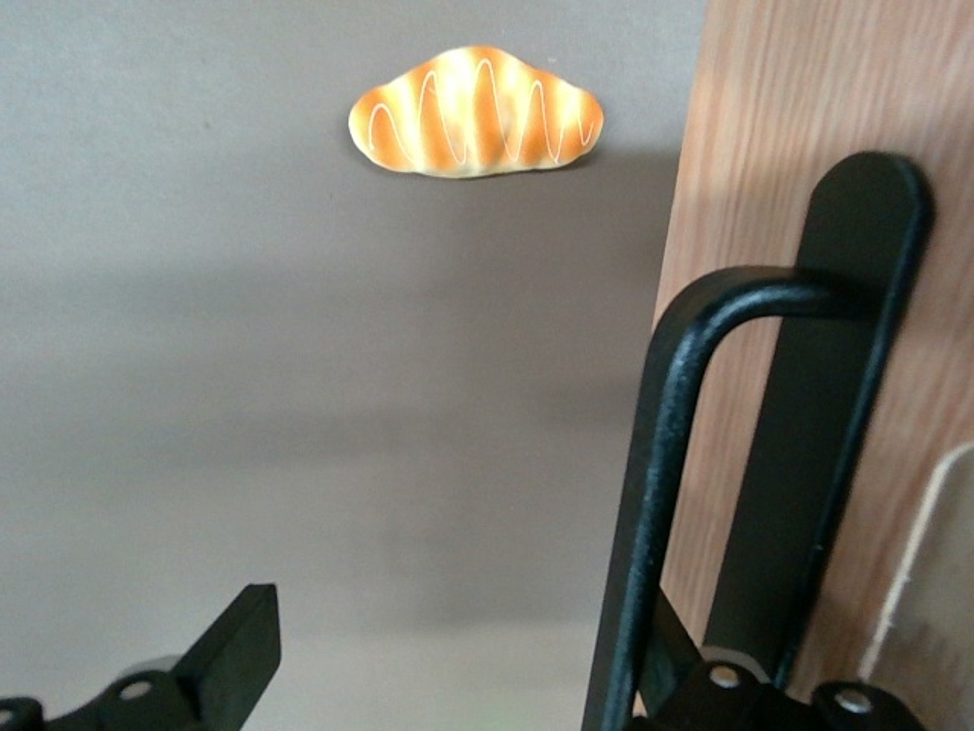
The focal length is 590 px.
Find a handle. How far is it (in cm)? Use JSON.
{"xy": [670, 457], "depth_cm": 10.7}
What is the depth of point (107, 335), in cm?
35.6
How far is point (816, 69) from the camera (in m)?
0.123
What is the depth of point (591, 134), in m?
0.317
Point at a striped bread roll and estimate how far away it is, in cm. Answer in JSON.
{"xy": [474, 111], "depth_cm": 29.6}
